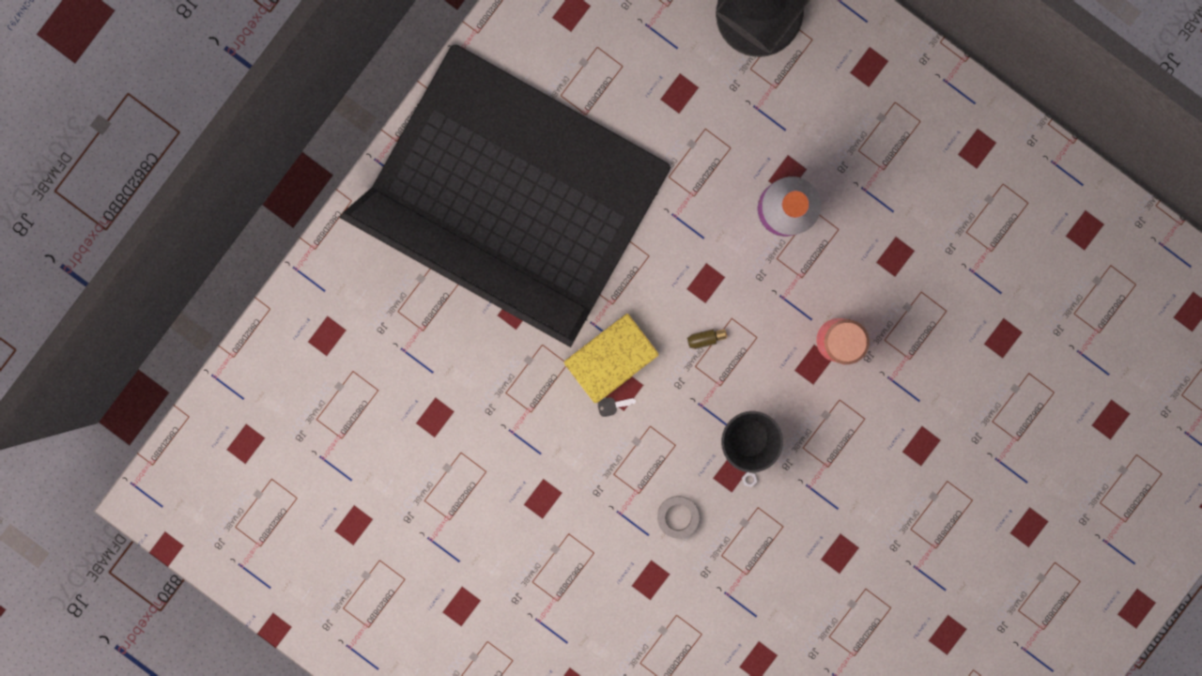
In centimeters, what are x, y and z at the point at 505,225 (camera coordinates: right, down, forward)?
(-11.5, -13.5, 363.0)

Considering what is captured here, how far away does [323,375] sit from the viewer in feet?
11.96

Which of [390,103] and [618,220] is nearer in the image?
[618,220]

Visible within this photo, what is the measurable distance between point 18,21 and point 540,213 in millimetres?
1100

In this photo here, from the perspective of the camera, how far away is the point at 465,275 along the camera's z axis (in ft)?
11.39

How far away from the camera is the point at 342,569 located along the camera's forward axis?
11.977ft

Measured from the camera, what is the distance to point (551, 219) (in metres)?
3.63

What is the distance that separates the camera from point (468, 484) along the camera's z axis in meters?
3.65

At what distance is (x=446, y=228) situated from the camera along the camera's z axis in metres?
3.63

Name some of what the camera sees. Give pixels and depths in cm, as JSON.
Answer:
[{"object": "laptop", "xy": [510, 194], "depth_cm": 363.0}, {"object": "sponge", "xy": [610, 358], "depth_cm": 360.7}]

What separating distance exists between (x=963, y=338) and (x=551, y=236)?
51.3 centimetres

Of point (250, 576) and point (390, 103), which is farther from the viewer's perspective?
point (390, 103)

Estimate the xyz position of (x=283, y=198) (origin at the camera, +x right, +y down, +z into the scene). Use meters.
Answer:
(-0.460, -0.202, 4.358)

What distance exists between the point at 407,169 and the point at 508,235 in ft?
0.48

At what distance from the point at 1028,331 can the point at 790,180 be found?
1.243 feet

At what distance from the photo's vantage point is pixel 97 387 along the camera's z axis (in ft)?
13.39

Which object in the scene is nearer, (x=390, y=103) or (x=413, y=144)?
(x=413, y=144)

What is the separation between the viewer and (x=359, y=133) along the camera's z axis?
4357mm
